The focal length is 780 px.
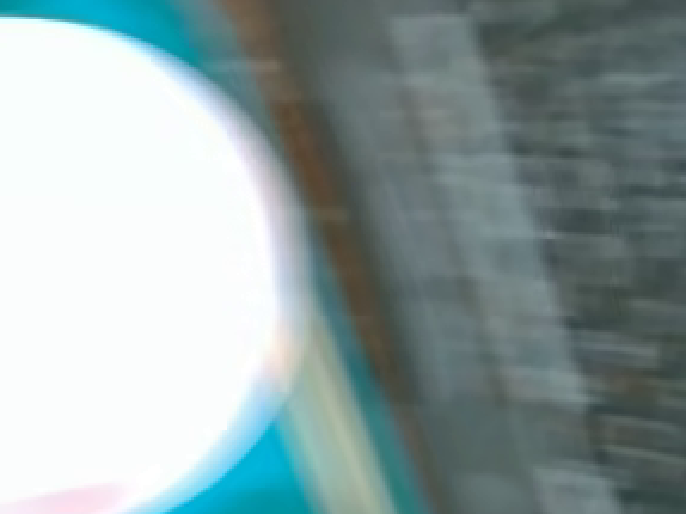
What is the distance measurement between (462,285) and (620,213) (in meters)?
0.193

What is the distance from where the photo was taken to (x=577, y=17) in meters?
0.467

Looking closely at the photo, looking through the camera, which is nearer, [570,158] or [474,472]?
[474,472]

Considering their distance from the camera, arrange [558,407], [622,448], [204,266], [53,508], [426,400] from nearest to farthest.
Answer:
[53,508]
[558,407]
[204,266]
[426,400]
[622,448]

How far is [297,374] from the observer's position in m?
0.354

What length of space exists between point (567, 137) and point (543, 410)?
0.666ft

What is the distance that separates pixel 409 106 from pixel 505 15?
0.153 metres

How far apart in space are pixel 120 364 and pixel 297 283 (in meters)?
0.087

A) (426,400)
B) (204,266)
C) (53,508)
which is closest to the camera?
(53,508)

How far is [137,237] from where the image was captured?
0.322m

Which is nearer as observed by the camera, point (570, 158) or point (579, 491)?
point (579, 491)

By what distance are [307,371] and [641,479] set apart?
0.776ft

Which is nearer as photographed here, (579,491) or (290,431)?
(579,491)

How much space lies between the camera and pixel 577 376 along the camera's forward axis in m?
0.443

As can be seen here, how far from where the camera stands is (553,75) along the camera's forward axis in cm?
45.4

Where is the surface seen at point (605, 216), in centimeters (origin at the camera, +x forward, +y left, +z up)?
(46.8, -16.1, 2.5)

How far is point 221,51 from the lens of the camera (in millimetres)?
355

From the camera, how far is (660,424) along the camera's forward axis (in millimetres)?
472

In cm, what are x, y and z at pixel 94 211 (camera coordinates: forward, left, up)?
(31.4, 9.8, 1.8)

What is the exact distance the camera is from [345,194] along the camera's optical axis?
1.228 ft

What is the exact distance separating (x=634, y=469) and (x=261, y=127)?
0.981 feet

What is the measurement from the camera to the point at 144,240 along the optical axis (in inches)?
12.74

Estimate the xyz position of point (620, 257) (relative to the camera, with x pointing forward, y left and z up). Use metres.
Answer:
(0.471, -0.171, 0.000)
